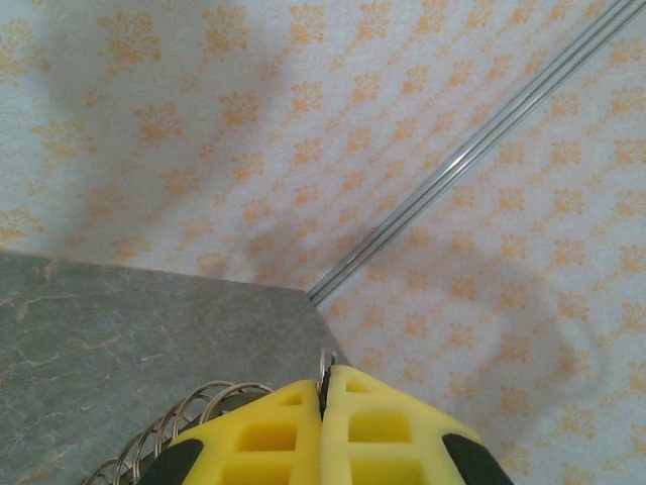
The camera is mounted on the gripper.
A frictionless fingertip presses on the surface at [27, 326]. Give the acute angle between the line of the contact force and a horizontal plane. ~90 degrees.
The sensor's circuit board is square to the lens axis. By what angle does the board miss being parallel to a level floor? ~72 degrees.
